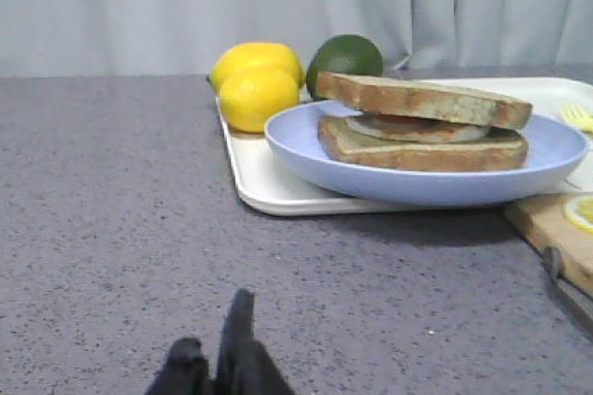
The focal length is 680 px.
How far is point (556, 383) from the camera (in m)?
0.321
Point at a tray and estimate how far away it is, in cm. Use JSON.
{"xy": [266, 184], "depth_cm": 51.2}
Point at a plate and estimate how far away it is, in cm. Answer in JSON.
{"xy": [568, 145], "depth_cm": 48.0}
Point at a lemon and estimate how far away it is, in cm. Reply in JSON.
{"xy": [254, 93], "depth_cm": 57.3}
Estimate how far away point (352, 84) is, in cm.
46.7
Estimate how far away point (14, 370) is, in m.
0.330
